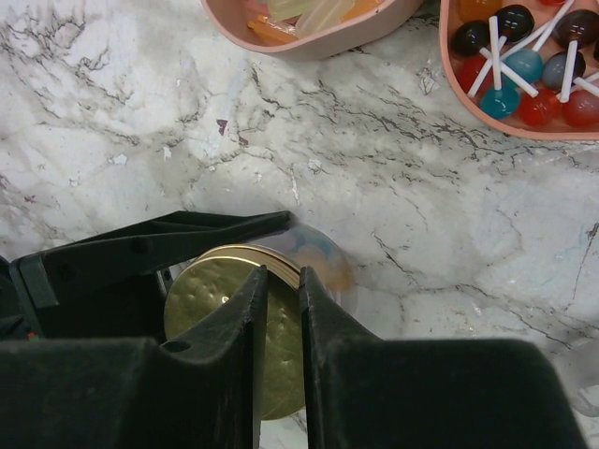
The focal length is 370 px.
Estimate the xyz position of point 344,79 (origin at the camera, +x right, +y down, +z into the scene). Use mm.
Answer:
(21, -75, 185)

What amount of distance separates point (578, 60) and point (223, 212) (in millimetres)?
188

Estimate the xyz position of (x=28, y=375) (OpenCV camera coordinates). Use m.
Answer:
(-0.024, 0.013, 0.032)

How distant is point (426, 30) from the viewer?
166 millimetres

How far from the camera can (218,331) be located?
0.084 meters

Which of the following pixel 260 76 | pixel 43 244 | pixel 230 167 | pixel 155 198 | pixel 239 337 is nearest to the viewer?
pixel 239 337

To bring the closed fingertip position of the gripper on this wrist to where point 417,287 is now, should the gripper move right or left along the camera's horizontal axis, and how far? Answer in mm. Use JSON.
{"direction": "right", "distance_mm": 68}

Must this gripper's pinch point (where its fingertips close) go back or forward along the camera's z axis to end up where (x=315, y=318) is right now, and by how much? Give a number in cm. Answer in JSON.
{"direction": "back", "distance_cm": 5.7}

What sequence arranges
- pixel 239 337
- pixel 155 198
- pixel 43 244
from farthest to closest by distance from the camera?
pixel 43 244, pixel 155 198, pixel 239 337

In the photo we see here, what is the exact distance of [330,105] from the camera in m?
0.191

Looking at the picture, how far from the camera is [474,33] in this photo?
14.4 centimetres

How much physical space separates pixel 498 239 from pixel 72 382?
18.4cm

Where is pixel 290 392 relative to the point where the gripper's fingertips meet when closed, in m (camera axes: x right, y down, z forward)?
(0.001, 0.053, 0.012)

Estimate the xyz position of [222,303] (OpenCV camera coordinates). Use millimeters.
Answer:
(-36, 34, 165)

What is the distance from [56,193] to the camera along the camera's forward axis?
28.7cm

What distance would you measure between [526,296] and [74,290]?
205mm

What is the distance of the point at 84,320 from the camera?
0.536ft

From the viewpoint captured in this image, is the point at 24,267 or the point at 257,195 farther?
the point at 257,195

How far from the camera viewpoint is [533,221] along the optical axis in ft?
0.552

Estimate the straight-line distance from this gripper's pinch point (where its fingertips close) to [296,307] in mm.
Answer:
14

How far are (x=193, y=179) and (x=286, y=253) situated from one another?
103 millimetres

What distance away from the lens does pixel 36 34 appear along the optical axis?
0.255 m

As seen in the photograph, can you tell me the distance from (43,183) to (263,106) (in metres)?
0.206

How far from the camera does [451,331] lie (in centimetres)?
19.5

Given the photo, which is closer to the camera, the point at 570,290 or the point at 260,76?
the point at 570,290

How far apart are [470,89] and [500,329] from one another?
0.119m

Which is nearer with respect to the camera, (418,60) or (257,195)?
(418,60)
